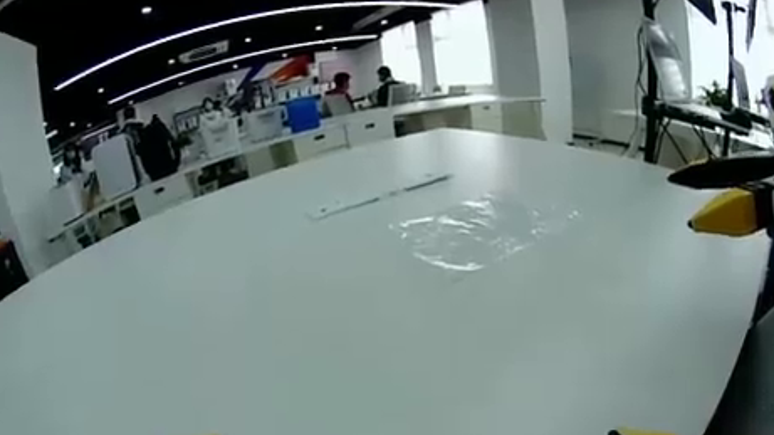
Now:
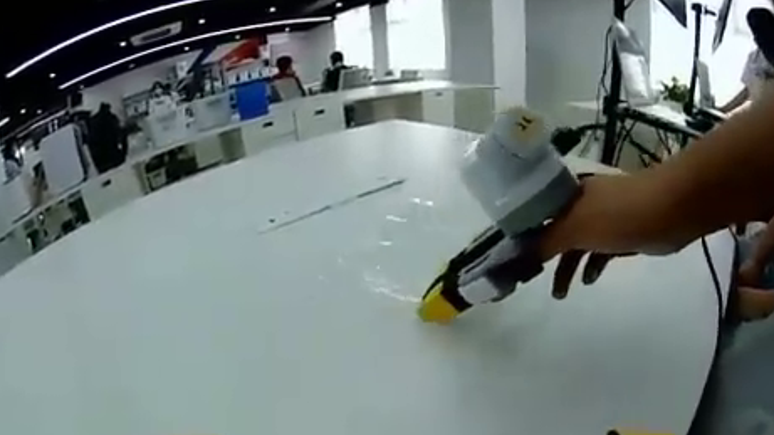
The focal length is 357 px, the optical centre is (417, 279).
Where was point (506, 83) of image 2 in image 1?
[552, 94]
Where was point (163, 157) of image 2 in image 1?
[215, 168]
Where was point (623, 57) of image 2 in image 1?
[659, 59]
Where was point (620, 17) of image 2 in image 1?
[650, 17]
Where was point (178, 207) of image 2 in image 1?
[231, 205]
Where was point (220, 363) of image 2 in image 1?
[263, 325]
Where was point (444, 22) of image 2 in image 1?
[488, 36]
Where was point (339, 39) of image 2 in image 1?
[386, 56]
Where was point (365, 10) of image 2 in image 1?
[410, 27]
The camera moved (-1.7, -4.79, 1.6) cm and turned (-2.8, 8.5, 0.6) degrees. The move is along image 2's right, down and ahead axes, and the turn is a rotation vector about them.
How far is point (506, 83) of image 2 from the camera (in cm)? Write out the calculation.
Match in image 1: (552, 94)
Lens distortion: too large to triangulate
Depth by eye: about 386.0 cm
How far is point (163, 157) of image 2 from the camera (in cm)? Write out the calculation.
Match in image 1: (215, 168)
Lens distortion: too large to triangulate
Depth by eye: about 347.6 cm
